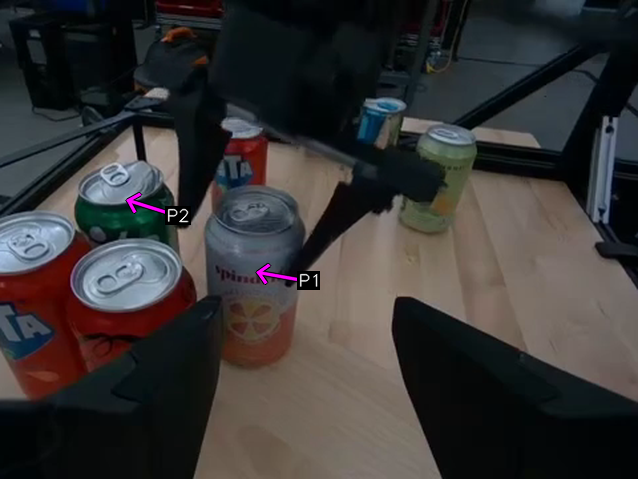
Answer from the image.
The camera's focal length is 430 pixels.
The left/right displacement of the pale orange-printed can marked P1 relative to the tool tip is 0.020 metres left.
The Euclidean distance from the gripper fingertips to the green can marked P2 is 0.202 metres.
